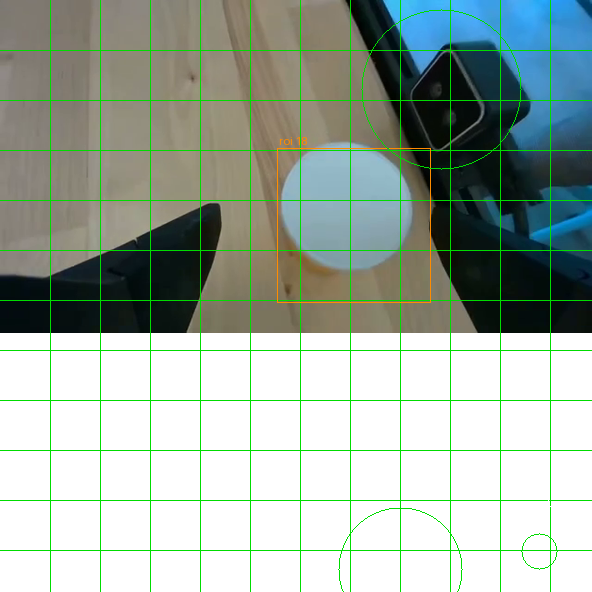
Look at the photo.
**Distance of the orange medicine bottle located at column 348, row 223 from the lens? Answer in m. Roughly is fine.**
0.11 m

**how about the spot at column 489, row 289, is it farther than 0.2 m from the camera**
No

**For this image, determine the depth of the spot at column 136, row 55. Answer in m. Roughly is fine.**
0.21 m

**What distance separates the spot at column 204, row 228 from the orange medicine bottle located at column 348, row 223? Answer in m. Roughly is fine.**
0.05 m

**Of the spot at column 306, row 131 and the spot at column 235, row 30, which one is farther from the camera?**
The spot at column 235, row 30

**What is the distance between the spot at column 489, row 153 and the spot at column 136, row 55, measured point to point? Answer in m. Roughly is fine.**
0.23 m

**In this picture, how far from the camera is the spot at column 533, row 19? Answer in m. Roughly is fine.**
1.26 m

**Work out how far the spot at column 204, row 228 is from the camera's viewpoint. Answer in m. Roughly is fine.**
0.09 m

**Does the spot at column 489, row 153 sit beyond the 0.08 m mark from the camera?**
Yes

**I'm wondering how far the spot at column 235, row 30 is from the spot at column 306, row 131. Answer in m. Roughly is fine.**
0.10 m

